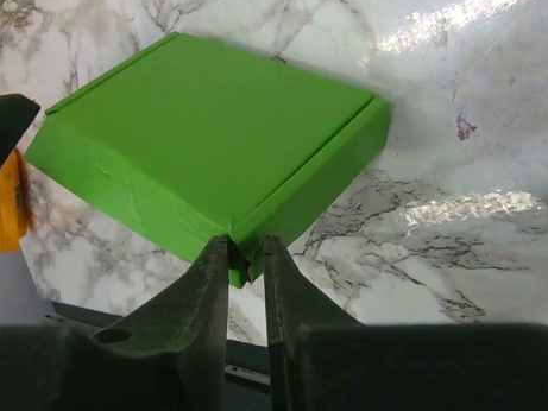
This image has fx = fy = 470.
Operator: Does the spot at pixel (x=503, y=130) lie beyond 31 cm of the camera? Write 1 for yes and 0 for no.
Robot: 0
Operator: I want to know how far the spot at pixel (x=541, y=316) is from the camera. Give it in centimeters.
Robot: 16.7 cm
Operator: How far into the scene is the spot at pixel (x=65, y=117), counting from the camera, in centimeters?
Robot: 19.8 cm
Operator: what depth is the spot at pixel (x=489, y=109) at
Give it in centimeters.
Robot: 15.6 cm
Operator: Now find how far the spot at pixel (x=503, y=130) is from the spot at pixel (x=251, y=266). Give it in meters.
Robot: 0.095 m
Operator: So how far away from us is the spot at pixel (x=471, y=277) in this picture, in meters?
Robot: 0.181 m
